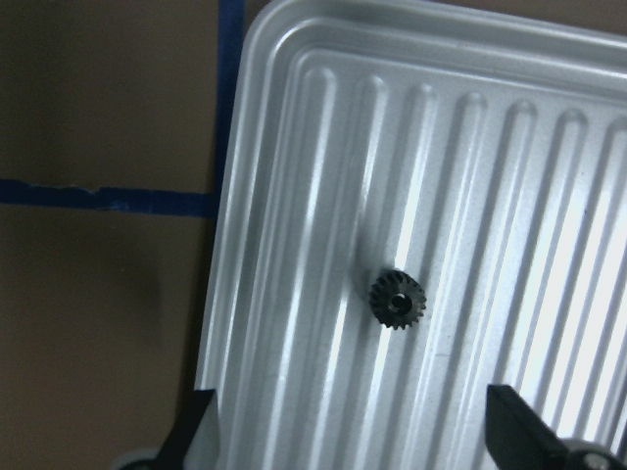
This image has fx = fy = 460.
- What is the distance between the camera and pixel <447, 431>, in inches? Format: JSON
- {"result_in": 7.9}
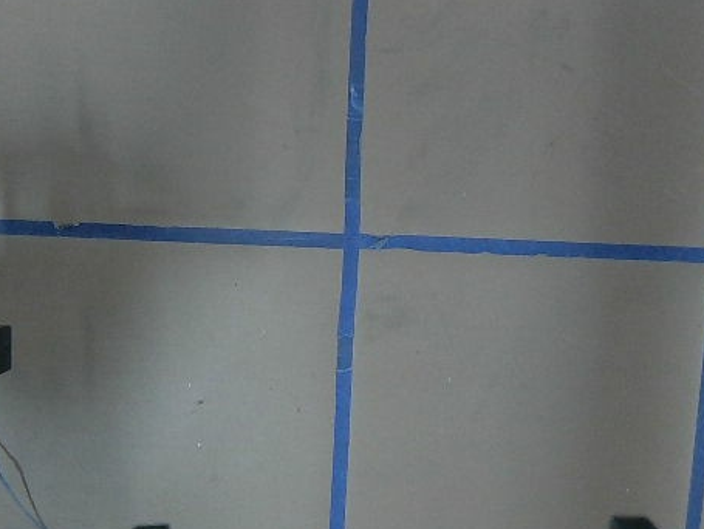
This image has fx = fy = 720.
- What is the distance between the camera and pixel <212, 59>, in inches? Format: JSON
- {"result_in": 17.8}
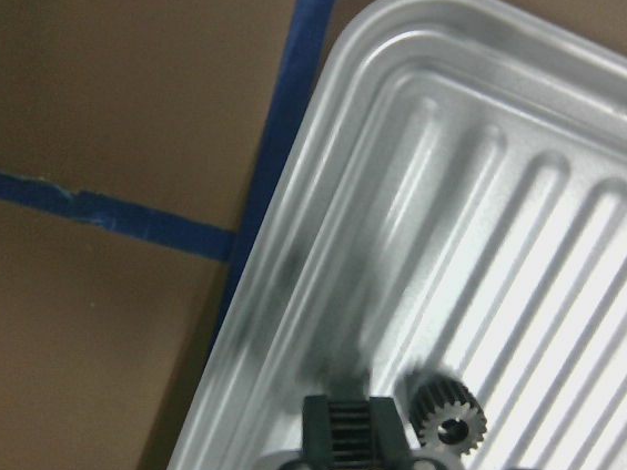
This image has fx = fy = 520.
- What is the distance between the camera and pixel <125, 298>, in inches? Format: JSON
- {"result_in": 6.2}
